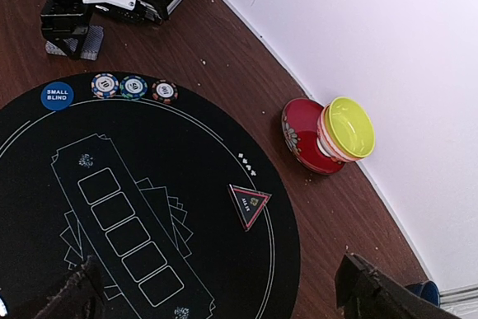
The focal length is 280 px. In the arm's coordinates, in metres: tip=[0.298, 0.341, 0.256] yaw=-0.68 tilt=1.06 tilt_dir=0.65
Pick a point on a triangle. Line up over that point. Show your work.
Triangle: at (250, 200)
Going straight down, the gripper lands at: (142, 285)
Error right in the image ~ 0.140 m
Error up in the image ~ 0.124 m
Image right, in the arm's axes = (cos(yaw), sin(yaw)) = (cos(-0.68), sin(-0.68)) = (0.778, -0.629)
Image up, in the arm's axes = (-sin(yaw), cos(yaw)) = (0.629, 0.778)
Move = error right * image right + error up * image up = 0.140 * (0.778, -0.629) + 0.124 * (0.629, 0.778) = (0.187, 0.008) m
Target = tip + move = (0.298, 0.341) + (0.187, 0.008) = (0.485, 0.349) m
Distance to move = sqrt(0.187**2 + 0.008**2) = 0.187 m
Lined up before moving (within 0.02 m)? 0.187 >= 0.02, so no
